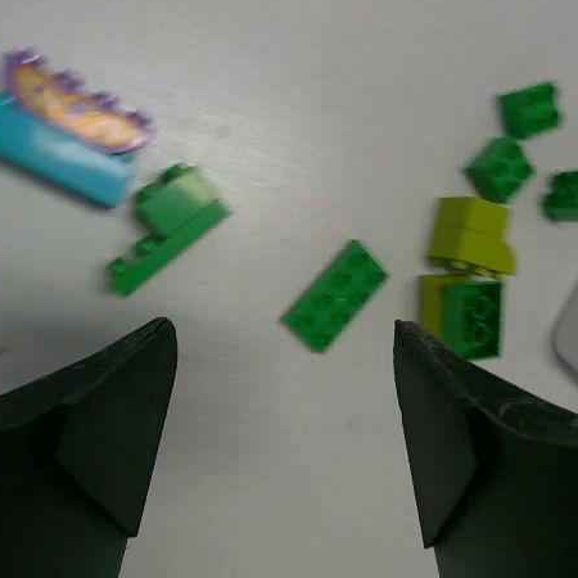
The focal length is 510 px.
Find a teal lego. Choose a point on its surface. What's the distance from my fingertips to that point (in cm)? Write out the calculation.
Where the fingertips would meet: at (283, 331), depth ~ 14.9 cm
Teal lego: at (0, 127), depth ~ 20.2 cm
Ahead = object depth - fingertip depth = 20.2 - 14.9 = 5.3 cm
Right of the fingertips ~ -11.6 cm
Down from the fingertips ~ -7.6 cm
Distance = sqrt(ahead**2 + right**2 + down**2) = sqrt(5.3**2 + (-11.6)**2 + (-7.6)**2) = 14.8 cm
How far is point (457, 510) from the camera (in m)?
0.086
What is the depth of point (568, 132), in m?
0.367
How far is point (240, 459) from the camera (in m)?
0.292
